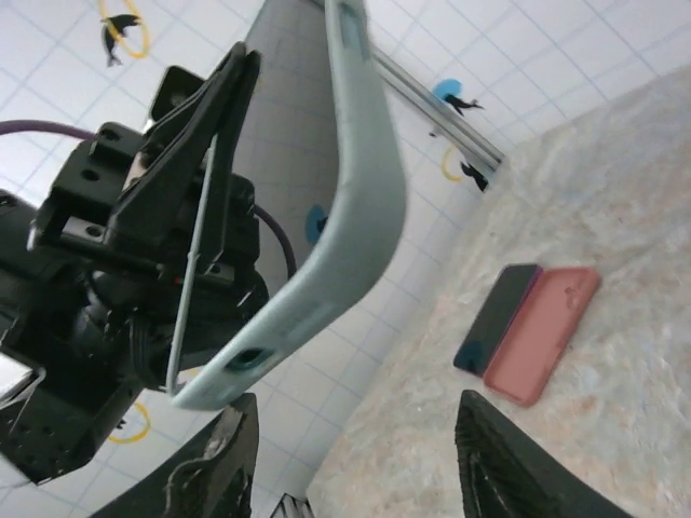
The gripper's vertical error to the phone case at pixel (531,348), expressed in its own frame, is 19.0 centimetres down.
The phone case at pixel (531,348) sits 37.4 centimetres from the gripper's fingertips.
